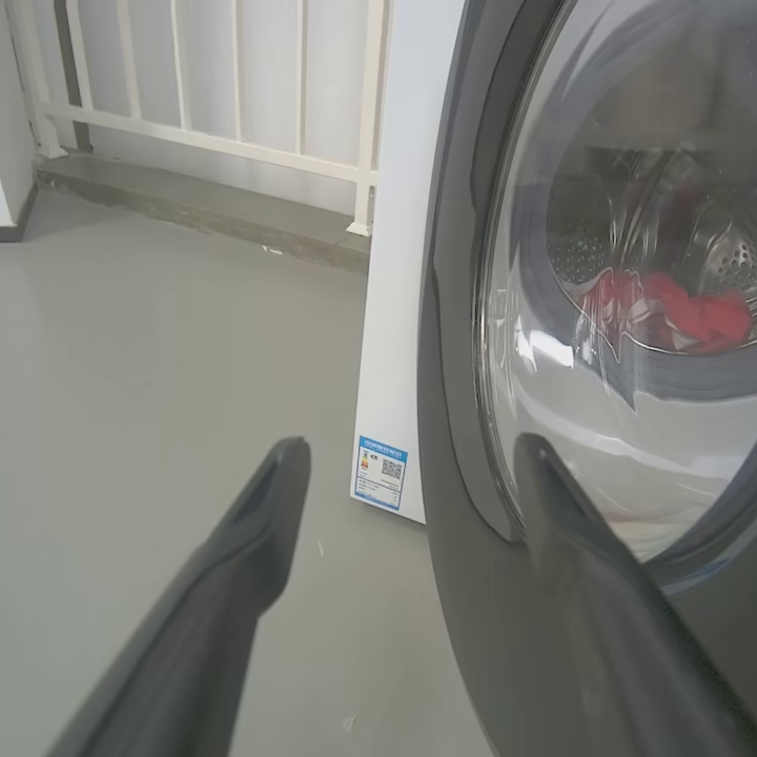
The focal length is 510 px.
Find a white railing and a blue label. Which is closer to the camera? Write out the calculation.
White railing: at (238, 84), depth ≈ 126.5 cm
Blue label: at (381, 474), depth ≈ 68.6 cm
Compare the depths: 68.6 < 126.5
Answer: blue label
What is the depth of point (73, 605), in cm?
57.5
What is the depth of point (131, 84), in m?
1.35
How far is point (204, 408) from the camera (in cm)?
88.4
